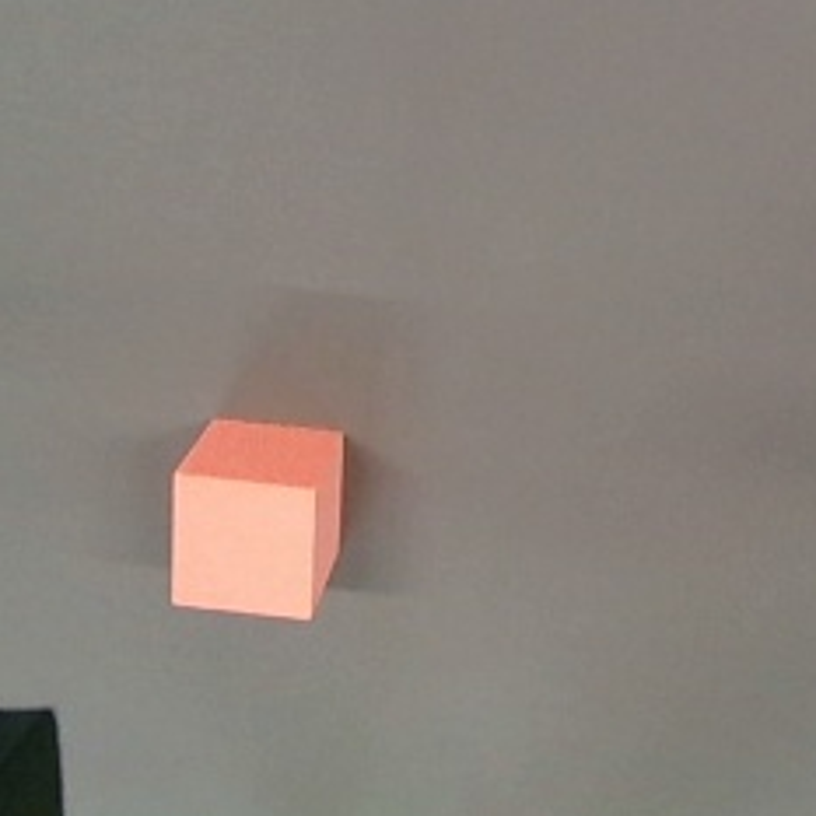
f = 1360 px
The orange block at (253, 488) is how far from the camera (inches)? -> 22.2 inches
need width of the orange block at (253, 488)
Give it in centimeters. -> 6.9 centimeters
